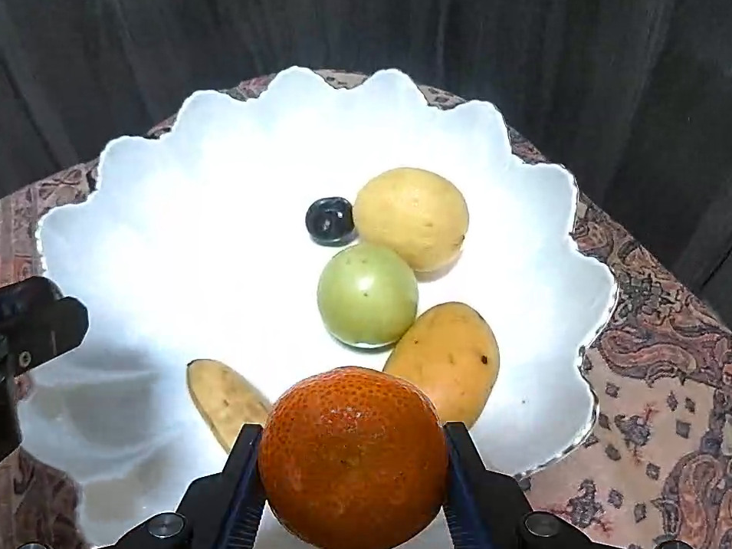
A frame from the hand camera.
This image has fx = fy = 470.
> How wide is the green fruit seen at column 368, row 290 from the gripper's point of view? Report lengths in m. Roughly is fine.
0.05 m
